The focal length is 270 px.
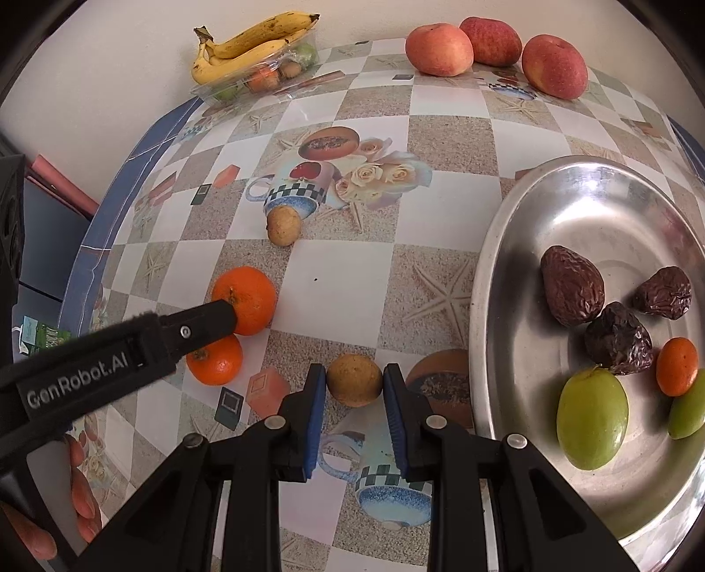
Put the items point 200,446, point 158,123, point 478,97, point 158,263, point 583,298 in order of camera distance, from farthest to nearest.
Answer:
point 158,123
point 158,263
point 478,97
point 583,298
point 200,446

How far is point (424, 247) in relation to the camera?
149mm

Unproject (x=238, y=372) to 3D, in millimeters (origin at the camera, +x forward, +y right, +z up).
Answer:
(149, -68, -42)

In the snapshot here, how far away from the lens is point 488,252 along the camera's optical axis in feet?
0.346

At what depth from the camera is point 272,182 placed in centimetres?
19.9

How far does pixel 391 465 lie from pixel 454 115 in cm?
24.8

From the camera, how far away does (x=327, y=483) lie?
0.400 feet

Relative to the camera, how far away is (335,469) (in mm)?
124

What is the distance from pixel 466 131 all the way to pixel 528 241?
0.104 meters

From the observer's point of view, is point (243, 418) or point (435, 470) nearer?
point (435, 470)

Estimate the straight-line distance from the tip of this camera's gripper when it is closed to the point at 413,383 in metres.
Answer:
0.031

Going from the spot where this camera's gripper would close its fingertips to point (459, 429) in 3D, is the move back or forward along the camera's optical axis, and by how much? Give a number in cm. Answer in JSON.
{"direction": "back", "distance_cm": 5.6}

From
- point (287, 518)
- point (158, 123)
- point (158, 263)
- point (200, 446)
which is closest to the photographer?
point (200, 446)

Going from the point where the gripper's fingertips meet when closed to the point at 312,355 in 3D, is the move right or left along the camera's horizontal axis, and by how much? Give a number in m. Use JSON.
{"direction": "left", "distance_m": 0.023}

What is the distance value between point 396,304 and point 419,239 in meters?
0.042

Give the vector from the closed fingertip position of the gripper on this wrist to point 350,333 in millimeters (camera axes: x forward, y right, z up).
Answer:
(17, -2, 20)

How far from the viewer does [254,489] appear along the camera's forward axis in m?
0.051

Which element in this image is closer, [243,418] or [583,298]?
[583,298]

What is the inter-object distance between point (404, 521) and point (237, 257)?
0.202 metres

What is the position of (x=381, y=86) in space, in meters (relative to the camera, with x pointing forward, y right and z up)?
(0.206, 0.031, 0.217)

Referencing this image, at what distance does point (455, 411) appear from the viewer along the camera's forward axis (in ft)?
0.390

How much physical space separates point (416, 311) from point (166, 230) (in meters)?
0.255

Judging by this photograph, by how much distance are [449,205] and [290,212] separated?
0.328 ft

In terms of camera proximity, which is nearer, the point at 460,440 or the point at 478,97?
the point at 460,440

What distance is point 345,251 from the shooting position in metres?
0.162

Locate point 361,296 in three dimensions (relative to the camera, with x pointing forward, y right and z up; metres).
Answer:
(0.151, 0.006, 0.003)

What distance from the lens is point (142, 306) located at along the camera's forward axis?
206mm
